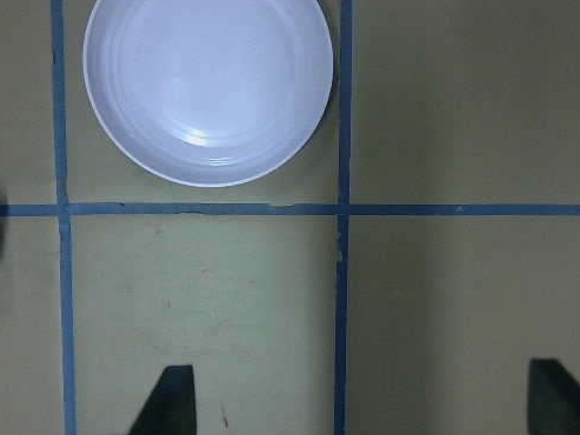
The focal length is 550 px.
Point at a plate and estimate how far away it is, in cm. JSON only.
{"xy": [210, 58], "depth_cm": 45.6}
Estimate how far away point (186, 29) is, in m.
0.453
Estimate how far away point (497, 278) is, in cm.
48.9
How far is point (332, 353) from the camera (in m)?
0.491
